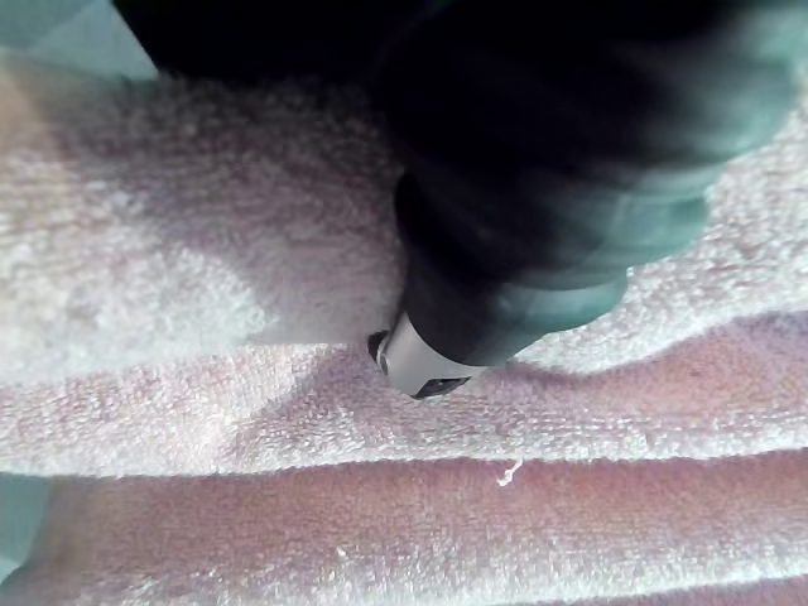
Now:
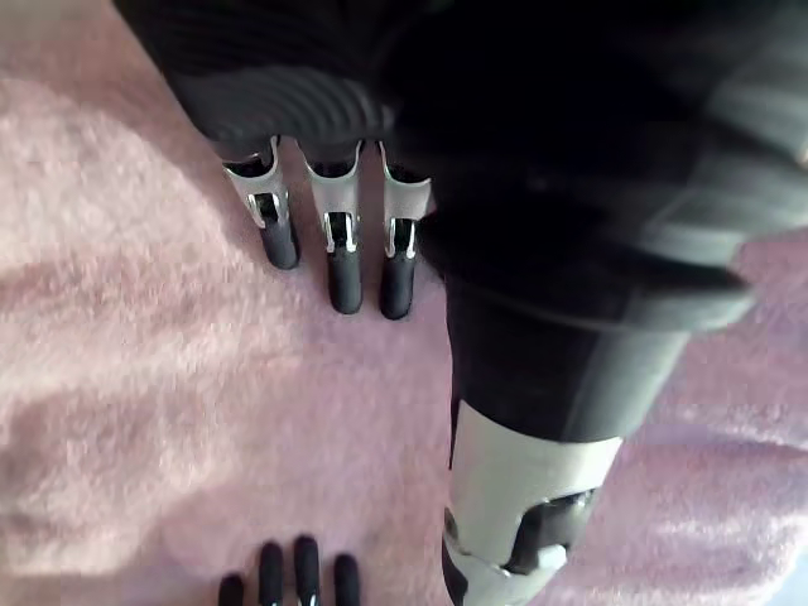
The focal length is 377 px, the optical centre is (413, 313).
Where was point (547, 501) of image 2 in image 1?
moved
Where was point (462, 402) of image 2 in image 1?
on the gripper
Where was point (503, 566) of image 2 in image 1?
on the gripper
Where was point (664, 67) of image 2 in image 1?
on the gripper
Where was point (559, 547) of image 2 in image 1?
on the gripper
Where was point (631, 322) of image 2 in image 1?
on the gripper
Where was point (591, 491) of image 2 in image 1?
on the gripper
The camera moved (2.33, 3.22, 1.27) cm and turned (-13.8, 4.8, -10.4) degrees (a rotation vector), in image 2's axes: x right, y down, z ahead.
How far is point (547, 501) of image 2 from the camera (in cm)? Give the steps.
In image 1: it moved, so can't triangulate
Estimated depth: about 6.8 cm
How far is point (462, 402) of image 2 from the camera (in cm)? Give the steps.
In image 1: it moves with the camera, so can't triangulate
Estimated depth: about 6.9 cm
